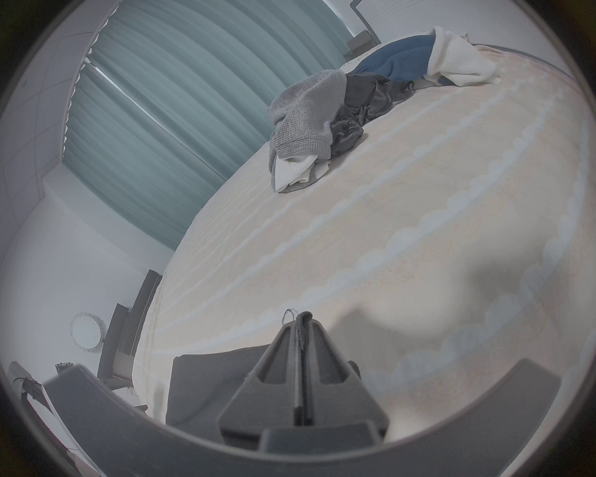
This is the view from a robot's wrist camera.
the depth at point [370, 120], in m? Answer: 0.24 m
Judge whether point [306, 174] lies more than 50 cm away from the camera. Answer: no
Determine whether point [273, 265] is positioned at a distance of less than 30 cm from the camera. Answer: yes
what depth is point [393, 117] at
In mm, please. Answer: 204 mm
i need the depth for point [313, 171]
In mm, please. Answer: 232 mm
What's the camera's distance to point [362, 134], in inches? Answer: 9 in
